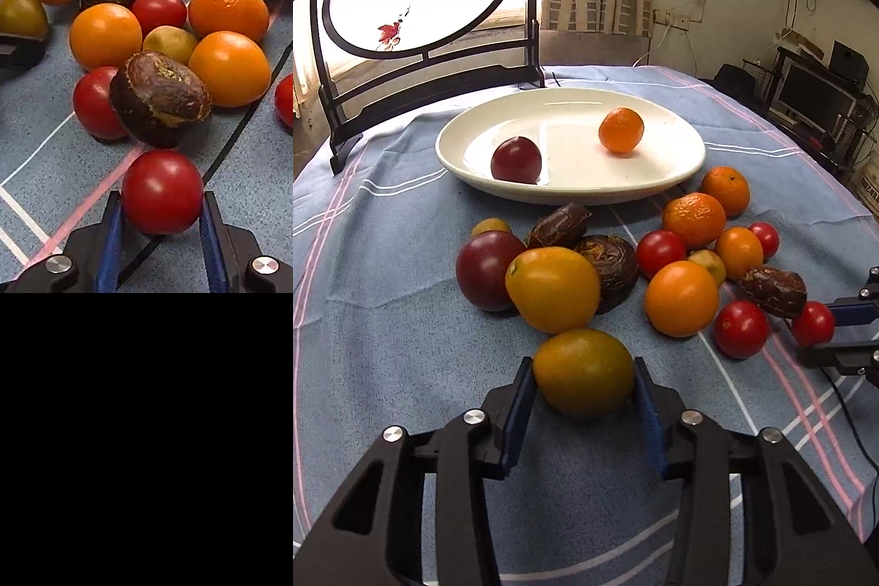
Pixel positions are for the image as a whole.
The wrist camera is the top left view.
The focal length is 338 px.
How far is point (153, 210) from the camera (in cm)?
10.7
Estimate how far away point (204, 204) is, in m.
0.111
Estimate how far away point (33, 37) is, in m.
0.175
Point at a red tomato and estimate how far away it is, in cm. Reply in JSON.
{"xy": [162, 191], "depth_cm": 10.7}
